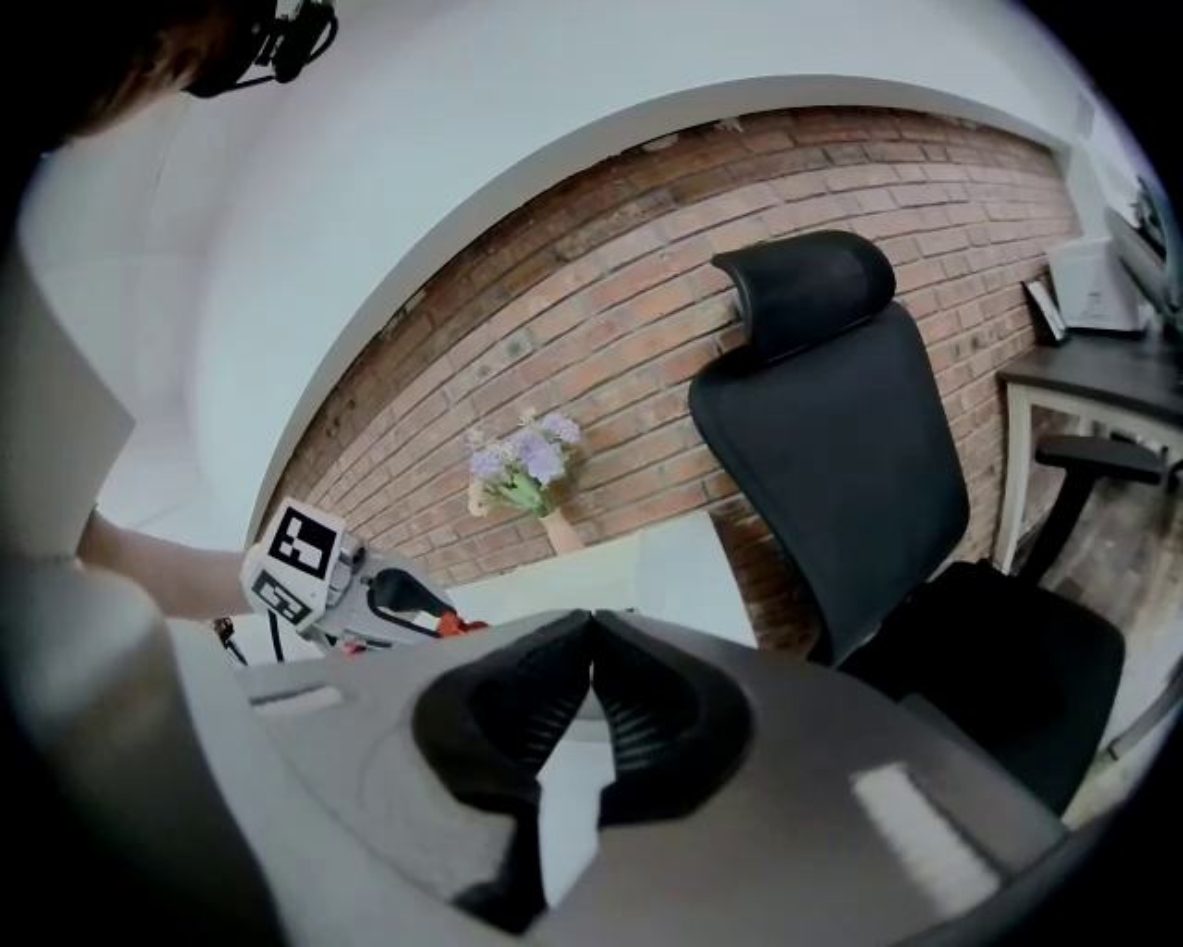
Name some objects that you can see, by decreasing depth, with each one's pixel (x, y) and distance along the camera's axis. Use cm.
pink vase: [562, 535]; 55.0 cm
purple flower bouquet: [518, 470]; 44.9 cm

